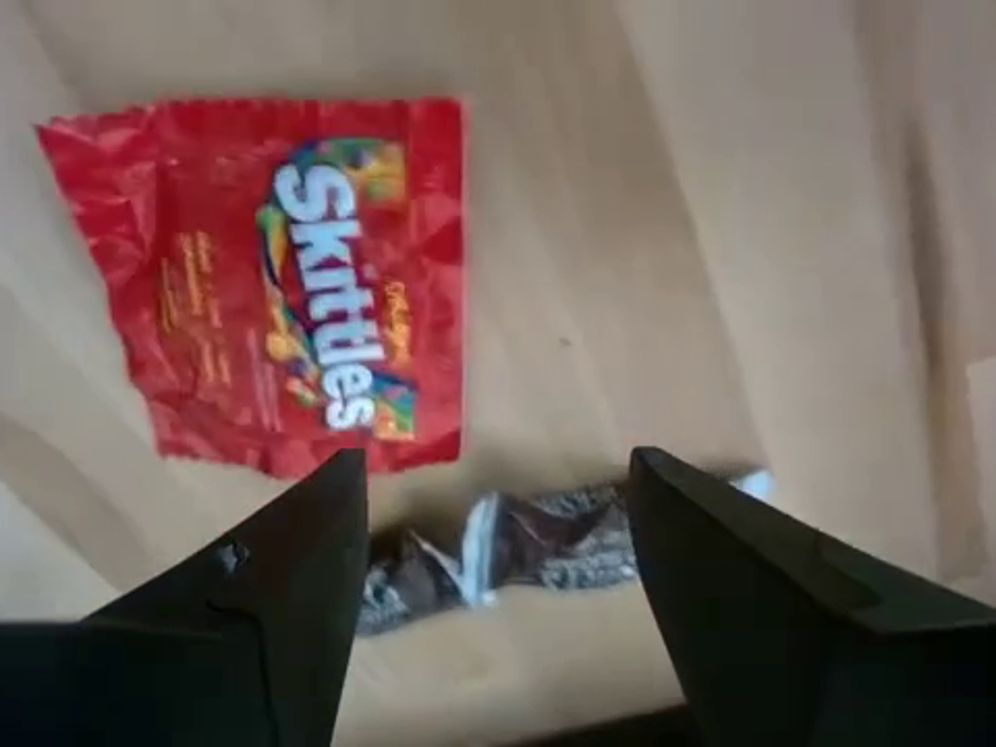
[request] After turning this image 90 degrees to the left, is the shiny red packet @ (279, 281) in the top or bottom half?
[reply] bottom
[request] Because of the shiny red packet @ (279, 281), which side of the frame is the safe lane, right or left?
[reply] right
